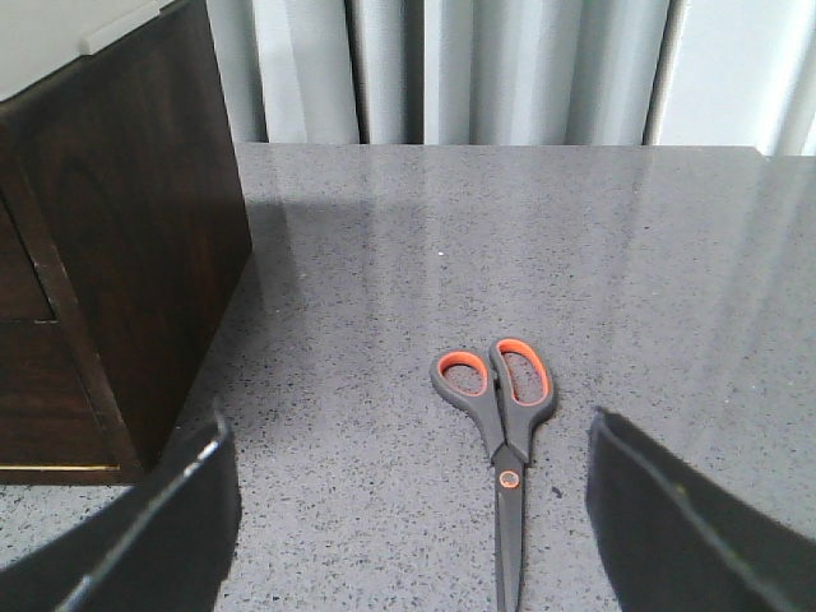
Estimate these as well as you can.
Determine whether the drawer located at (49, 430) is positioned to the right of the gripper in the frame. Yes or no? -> No
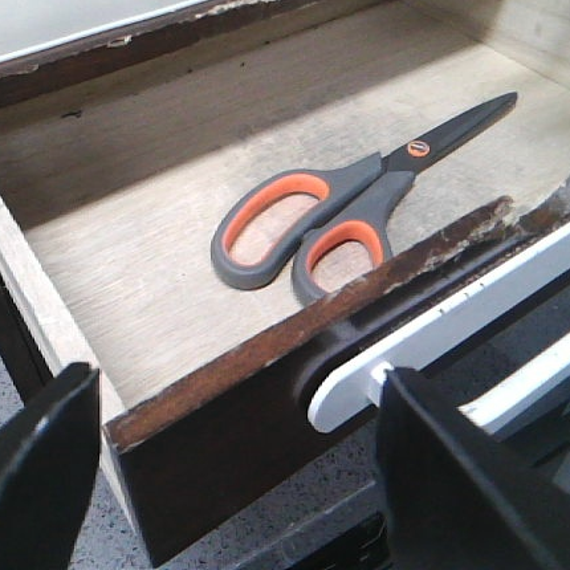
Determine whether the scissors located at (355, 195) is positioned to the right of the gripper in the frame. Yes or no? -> Yes
